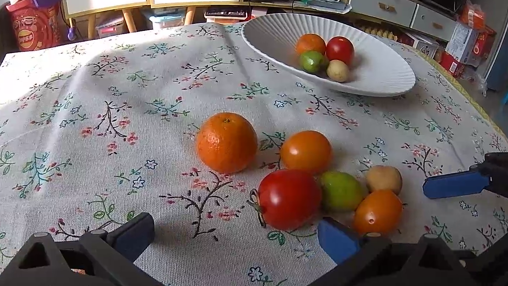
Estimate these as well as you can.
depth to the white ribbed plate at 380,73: 27.8 cm
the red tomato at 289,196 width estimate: 3.7 cm
